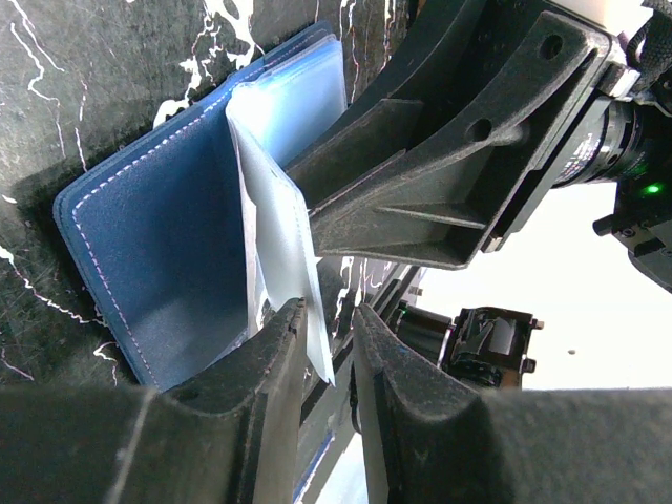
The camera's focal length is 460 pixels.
Point 214,33 lies at roughly 0.149 m from the camera.
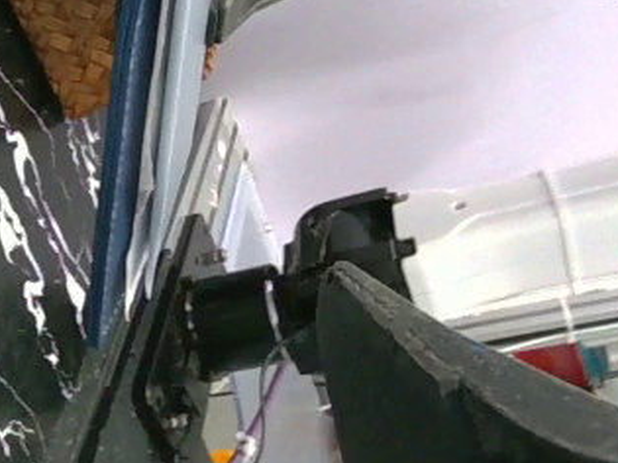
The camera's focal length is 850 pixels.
Point 122,157 lies at roughly 0.161 m from the camera.
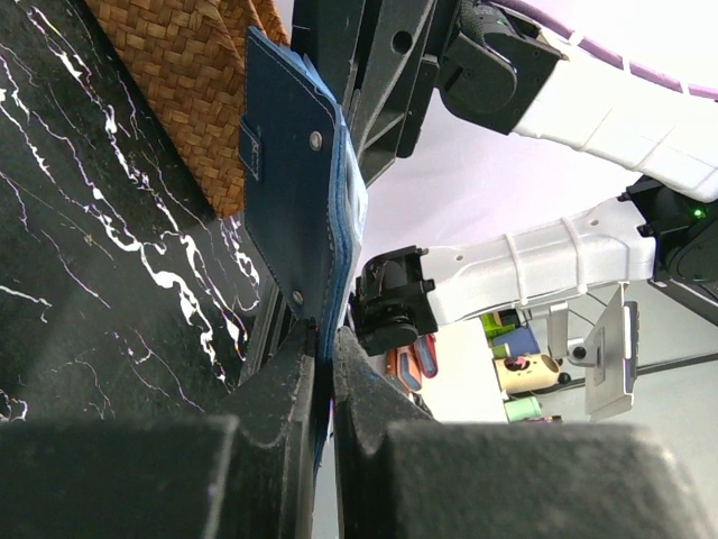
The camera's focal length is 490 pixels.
Point 441,124 lies at roughly 0.685 m from the camera.
